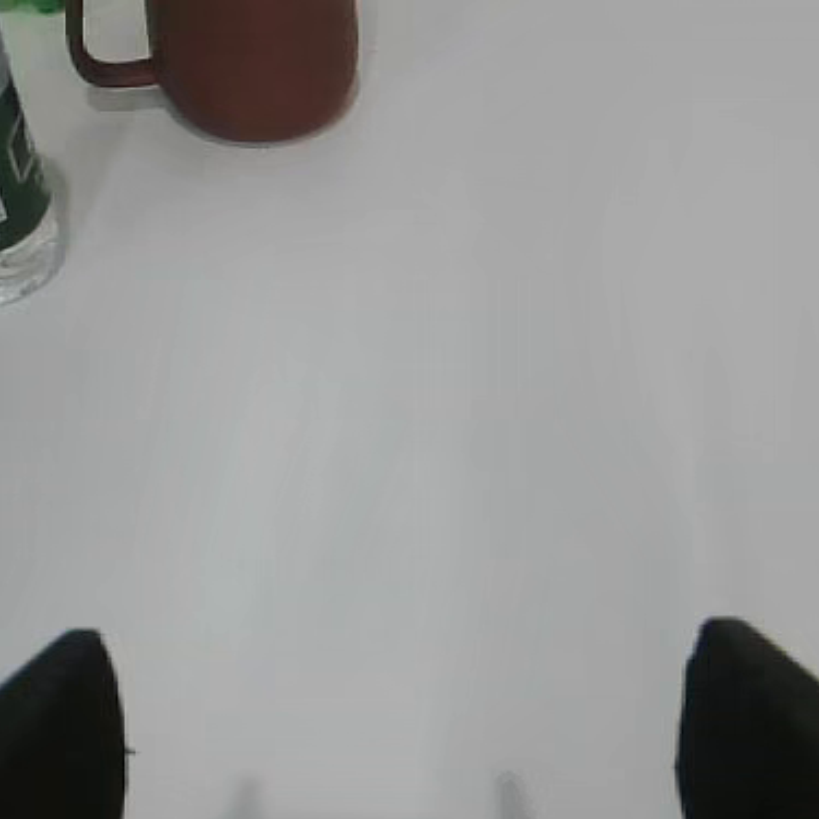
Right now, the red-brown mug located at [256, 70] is 12.2 inches from the gripper tips.
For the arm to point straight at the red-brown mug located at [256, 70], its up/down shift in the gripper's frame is 1.9 inches up.
